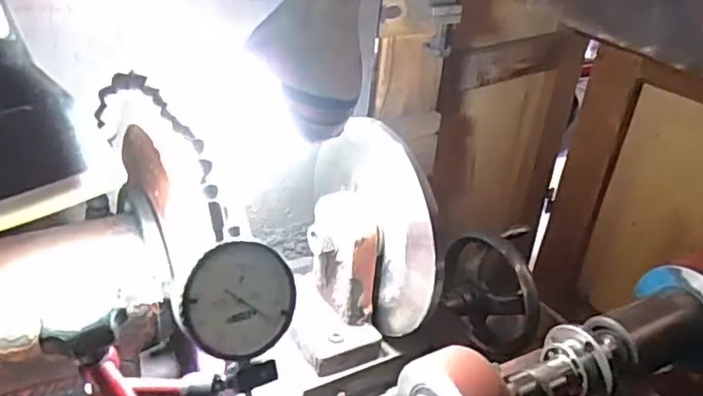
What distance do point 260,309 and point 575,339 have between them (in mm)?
229

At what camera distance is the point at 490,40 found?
1149 mm

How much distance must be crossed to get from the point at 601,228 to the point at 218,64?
1.119 meters

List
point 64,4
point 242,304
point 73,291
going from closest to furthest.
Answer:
1. point 242,304
2. point 73,291
3. point 64,4

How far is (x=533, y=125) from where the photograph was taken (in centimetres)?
139.8

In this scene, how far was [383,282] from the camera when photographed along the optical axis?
523mm

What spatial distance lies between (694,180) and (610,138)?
0.625ft

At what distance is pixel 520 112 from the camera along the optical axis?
4.441 feet

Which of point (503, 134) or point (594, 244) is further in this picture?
point (594, 244)

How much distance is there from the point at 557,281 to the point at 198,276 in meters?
1.528

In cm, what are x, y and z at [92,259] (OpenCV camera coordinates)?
(-16.6, 3.9, 39.3)

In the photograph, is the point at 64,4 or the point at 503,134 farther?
the point at 503,134

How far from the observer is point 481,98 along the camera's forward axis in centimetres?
123.1

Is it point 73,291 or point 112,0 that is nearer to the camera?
point 73,291

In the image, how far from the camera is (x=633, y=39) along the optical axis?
44.19 inches

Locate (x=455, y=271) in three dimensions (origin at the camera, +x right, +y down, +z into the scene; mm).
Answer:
(111, 78, 666)

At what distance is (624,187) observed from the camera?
1.416 meters

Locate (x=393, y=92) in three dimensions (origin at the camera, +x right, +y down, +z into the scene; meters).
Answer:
(0.058, -0.147, 0.868)

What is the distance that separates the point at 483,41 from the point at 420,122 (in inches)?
12.58

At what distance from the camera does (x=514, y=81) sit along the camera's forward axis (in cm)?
127.1

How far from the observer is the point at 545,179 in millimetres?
1522

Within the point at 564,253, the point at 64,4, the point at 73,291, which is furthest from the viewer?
the point at 564,253

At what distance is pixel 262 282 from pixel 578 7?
1041 mm
